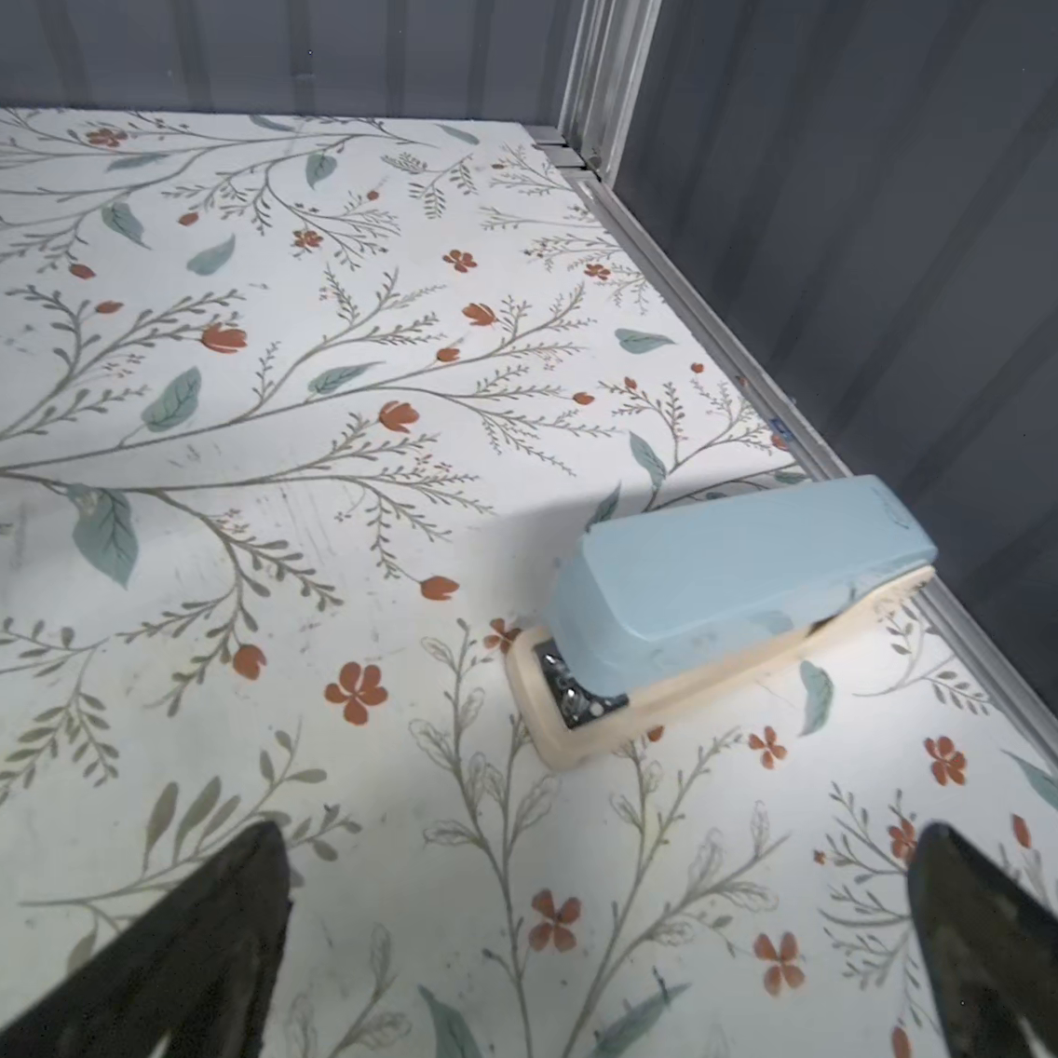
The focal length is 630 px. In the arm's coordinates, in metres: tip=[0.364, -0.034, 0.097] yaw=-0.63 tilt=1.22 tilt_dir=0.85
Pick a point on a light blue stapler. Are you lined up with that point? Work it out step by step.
Light blue stapler: at (725, 582)
Where the gripper would land, going straight down: (524, 962)
Offset right in the image ≈ 0.036 m
Offset up in the image ≈ 0.071 m
Image right, in the arm's axes = (cos(yaw), sin(yaw)) = (cos(-0.63), sin(-0.63)) = (0.808, -0.589)
Image up, in the arm's axes = (-sin(yaw), cos(yaw)) = (0.589, 0.808)
Move = offset right * image right + offset up * image up = 0.036 * (0.808, -0.589) + 0.071 * (0.589, 0.808) = (0.071, 0.036) m
Goal = tip + move = (0.364, -0.034) + (0.071, 0.036) = (0.435, 0.002) m
Length of the move = sqrt(0.071^2 + 0.036^2) = 0.080 m
Lined up (within 0.02 m)? 0.080 >= 0.02, so no
